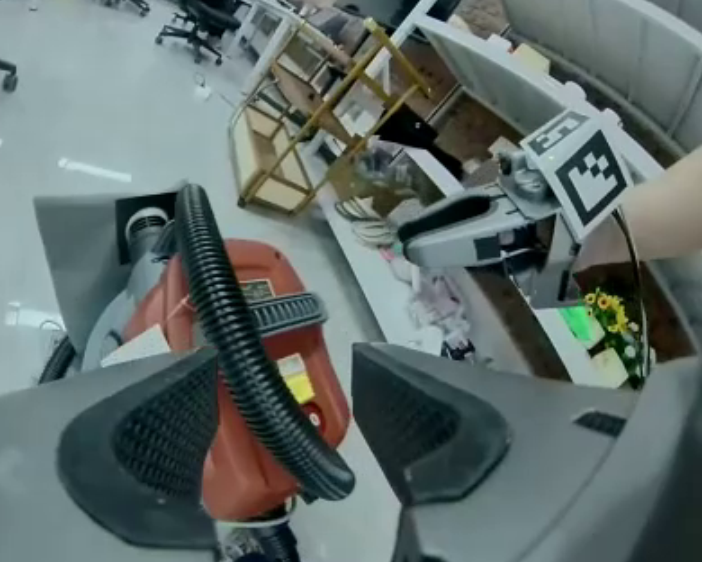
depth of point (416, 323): 0.99 meters
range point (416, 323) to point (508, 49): 0.99 meters
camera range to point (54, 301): 0.38 meters
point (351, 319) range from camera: 1.08 meters
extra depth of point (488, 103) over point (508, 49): 0.53 meters
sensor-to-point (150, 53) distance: 1.08 meters
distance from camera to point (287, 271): 0.32 meters
